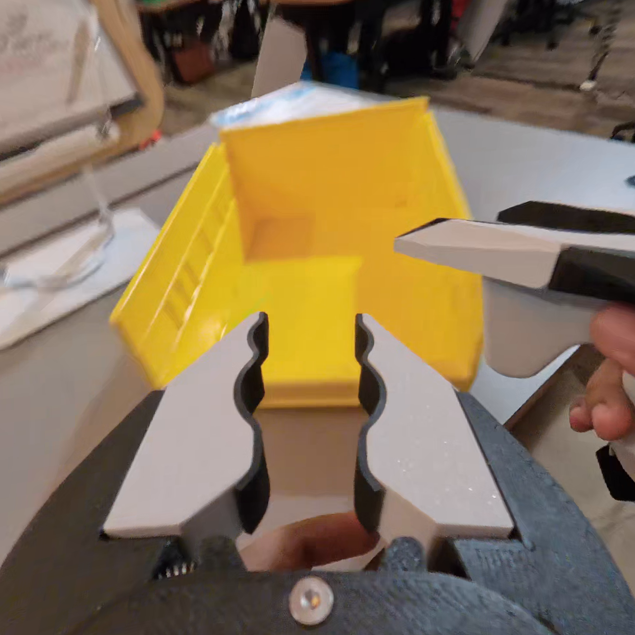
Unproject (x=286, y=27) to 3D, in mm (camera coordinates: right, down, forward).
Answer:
(-185, -1748, 2425)

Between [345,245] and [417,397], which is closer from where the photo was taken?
[417,397]

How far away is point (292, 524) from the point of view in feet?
0.662

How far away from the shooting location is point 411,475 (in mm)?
70

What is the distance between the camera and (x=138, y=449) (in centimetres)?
7.5

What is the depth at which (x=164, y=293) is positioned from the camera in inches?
10.31

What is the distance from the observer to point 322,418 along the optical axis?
260 millimetres

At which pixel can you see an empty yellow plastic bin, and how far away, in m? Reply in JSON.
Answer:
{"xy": [306, 247], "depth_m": 0.411}

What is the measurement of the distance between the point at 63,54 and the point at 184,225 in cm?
17.6

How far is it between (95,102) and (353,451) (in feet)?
1.196

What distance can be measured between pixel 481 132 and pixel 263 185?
33.3 cm

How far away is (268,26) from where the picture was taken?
95.97 inches

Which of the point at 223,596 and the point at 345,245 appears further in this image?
the point at 345,245

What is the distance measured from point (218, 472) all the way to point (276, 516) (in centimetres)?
17.4

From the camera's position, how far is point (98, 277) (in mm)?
429

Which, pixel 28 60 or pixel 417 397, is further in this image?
pixel 28 60

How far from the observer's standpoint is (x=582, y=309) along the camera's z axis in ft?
0.430

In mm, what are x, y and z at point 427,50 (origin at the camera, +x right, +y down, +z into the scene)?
(837, -1991, 2988)
